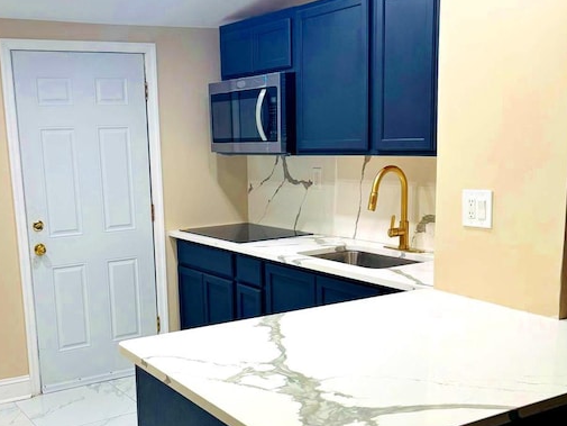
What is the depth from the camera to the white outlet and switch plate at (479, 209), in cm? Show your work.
Edges: (477, 189), (477, 229)
True size across the line of sight ≈ 12.5 cm
Size in pixels = 229 - 189 = 40 px
Focal length ≈ 720 px
Distance = focal length * true size / size in pixels = 720 * 12.5 / 40 = 225.0 cm
